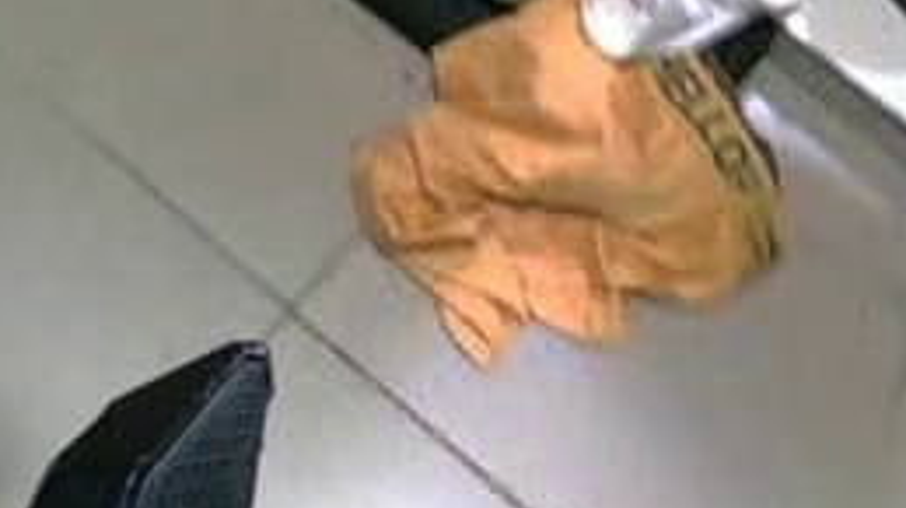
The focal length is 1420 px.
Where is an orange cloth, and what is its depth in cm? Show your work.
Pixel: (568, 197)
Edges: (402, 269), (731, 88)
Apparent size = sqrt((731 - 402)^2 + (269 - 88)^2) = 376 px
Physical size: about 19.8 cm
Distance = focal length * physical size / apparent size = 1420 * 19.8 / 376 = 74.8 cm
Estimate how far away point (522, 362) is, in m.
0.75
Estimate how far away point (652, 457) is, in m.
0.74
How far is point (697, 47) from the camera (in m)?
0.76
